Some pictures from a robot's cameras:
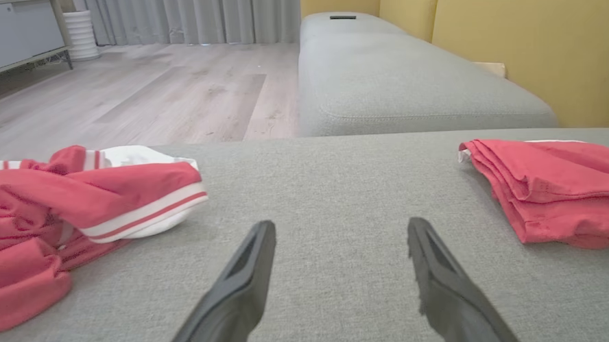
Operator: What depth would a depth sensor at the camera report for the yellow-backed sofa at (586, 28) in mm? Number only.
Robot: 674
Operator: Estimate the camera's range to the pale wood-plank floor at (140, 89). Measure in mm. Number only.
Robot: 2176
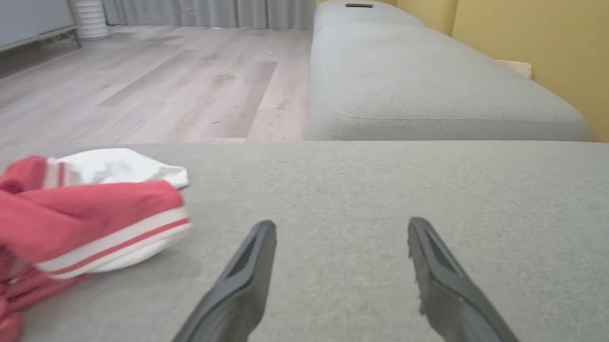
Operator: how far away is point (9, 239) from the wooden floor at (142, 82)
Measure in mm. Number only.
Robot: 1982
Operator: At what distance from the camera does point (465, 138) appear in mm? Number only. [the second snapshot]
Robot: 623
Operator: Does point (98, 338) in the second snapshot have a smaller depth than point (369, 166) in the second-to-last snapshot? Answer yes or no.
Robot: Yes.
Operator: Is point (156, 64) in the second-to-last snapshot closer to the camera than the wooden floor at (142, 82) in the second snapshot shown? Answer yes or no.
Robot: No.
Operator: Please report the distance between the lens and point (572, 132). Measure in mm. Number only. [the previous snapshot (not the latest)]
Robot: 470
